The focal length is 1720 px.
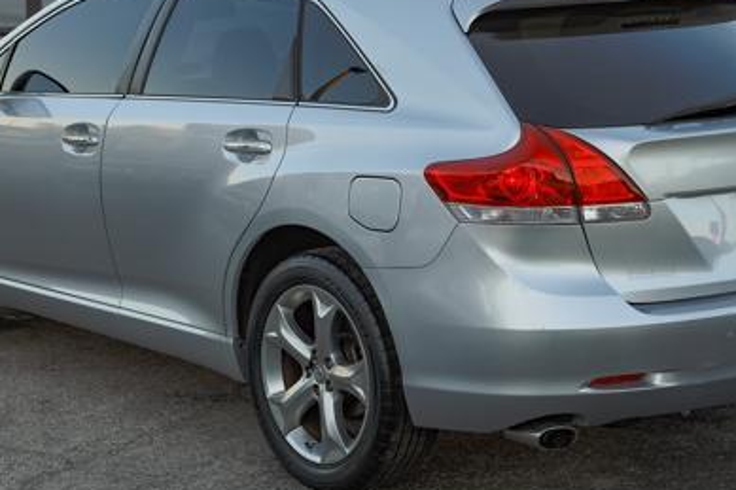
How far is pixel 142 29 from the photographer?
581 centimetres

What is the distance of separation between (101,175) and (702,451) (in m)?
2.16

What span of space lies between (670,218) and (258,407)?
1.44 metres

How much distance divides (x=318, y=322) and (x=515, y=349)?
71 cm

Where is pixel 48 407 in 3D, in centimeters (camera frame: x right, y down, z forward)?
(-110, 56, 593)

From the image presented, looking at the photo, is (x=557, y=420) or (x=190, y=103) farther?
(x=190, y=103)

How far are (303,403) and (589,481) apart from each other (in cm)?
89

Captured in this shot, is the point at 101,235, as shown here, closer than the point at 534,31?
No

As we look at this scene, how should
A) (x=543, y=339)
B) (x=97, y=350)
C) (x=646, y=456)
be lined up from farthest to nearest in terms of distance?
(x=97, y=350)
(x=646, y=456)
(x=543, y=339)

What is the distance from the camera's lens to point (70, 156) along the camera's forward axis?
19.2 ft

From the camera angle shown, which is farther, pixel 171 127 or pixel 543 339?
pixel 171 127

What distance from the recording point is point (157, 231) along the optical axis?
5.53 meters

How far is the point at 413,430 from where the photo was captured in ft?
15.9

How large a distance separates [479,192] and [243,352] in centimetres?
115

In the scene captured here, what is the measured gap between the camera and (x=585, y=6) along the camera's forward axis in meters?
4.90

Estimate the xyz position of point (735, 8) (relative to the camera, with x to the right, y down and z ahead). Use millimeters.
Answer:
(1119, -721, 5231)

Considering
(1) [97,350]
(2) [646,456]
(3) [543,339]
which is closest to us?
(3) [543,339]

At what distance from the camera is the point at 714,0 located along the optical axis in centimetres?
517

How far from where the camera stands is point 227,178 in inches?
205

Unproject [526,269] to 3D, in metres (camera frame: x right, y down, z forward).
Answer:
(0.41, 0.06, 4.48)

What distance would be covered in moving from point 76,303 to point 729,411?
7.46 feet

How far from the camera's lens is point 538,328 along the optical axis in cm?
445

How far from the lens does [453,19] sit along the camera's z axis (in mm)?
4854
